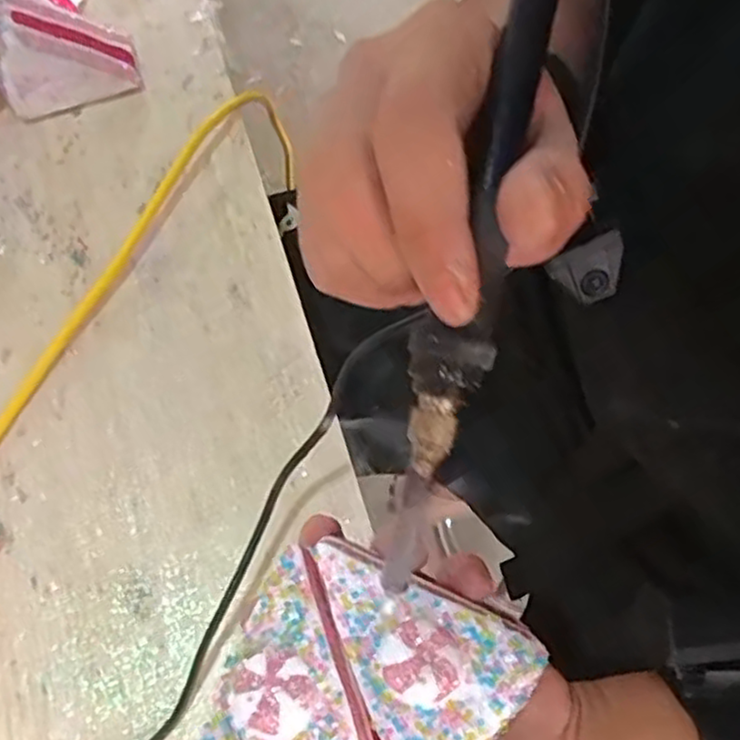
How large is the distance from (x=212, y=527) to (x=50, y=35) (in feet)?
1.130

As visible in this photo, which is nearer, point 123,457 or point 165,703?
point 165,703

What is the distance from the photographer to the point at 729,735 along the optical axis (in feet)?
0.897

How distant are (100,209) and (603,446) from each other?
0.367 m

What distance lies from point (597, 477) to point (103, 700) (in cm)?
29.4

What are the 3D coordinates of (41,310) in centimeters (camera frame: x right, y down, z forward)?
(-21.3, -3.7, 46.9)

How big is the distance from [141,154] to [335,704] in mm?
412

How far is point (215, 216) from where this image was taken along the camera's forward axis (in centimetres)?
49.4

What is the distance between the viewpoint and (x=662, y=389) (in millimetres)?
306

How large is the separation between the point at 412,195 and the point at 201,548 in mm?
300

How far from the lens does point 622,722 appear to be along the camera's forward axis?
0.908ft

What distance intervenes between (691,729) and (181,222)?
1.365 ft

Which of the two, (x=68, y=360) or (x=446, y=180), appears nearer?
(x=446, y=180)

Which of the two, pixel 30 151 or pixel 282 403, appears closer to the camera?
pixel 282 403

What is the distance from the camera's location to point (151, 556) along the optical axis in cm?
40.9

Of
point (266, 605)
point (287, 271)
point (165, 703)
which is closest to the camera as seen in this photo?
point (266, 605)

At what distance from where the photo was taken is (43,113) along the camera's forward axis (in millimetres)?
524

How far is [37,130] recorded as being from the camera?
525 mm

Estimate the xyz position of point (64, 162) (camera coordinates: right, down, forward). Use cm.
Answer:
(-21.4, -14.4, 51.6)

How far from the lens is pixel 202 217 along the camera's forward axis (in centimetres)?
49.4

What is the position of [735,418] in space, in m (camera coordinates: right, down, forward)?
(0.148, 0.020, 0.285)

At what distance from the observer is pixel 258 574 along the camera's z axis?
40.4cm

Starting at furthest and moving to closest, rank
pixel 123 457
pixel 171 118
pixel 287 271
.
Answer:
pixel 171 118, pixel 287 271, pixel 123 457
